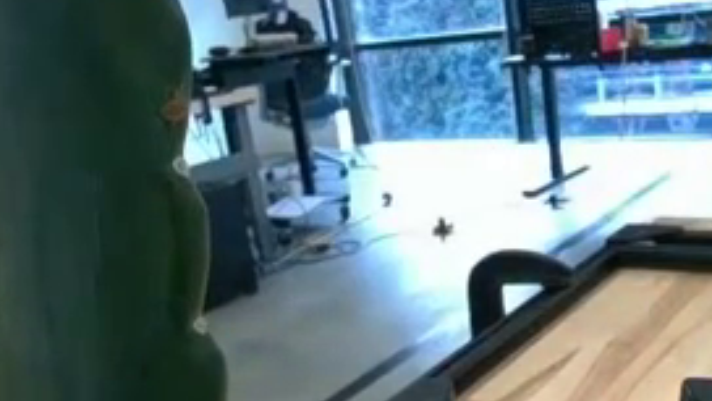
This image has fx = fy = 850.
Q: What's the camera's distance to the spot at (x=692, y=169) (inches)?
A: 177.1 in.
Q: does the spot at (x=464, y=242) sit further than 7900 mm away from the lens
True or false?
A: False.
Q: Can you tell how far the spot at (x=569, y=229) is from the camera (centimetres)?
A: 384.8 cm.
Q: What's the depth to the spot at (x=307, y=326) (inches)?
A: 131.1 in.
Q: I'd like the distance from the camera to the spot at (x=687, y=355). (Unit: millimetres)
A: 586 mm.
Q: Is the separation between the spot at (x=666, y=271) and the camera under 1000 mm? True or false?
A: True.
